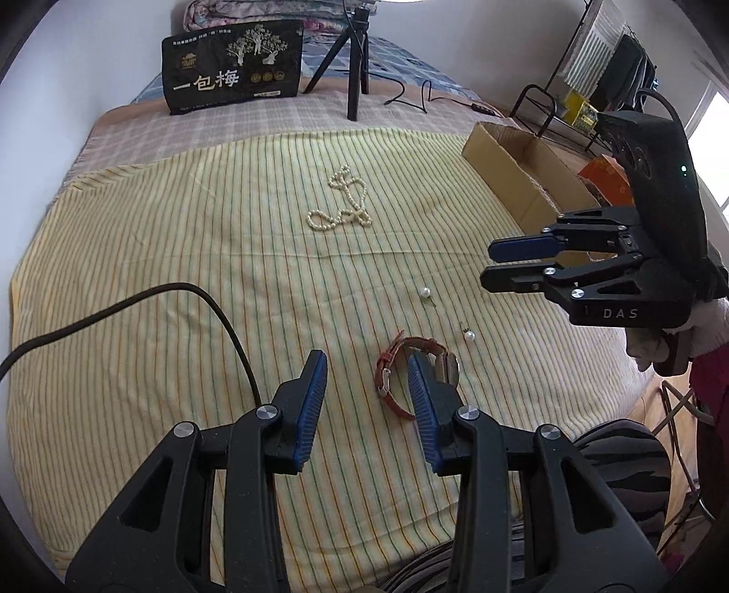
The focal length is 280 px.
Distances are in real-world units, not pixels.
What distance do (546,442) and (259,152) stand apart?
35.1 cm

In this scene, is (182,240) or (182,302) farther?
(182,240)

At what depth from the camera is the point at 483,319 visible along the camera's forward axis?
0.767 feet

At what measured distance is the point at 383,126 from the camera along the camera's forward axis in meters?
0.372

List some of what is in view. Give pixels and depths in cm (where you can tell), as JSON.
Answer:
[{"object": "red-strapped watch", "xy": [393, 378], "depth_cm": 19.2}, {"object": "clothes rack", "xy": [592, 68]}, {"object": "black printed bag", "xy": [232, 63], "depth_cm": 29.8}, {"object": "ring-light tripod", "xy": [356, 73]}, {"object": "black cable", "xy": [218, 314]}]

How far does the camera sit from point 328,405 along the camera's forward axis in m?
0.173

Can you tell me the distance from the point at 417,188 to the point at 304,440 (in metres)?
0.294

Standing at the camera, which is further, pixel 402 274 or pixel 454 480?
pixel 402 274

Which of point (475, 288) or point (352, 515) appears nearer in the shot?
point (352, 515)

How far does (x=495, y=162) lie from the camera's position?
31.7cm

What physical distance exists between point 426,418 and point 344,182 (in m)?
0.256

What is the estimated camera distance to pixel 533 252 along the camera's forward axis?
0.178 m

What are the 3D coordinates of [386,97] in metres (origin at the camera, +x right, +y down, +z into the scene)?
(0.040, -0.368, 0.454)

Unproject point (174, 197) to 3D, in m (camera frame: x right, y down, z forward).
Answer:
(-0.195, -0.092, 0.227)

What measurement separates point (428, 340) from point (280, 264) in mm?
128

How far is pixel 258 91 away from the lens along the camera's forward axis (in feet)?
1.161

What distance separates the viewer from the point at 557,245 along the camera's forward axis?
163 millimetres

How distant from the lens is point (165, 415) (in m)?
0.138
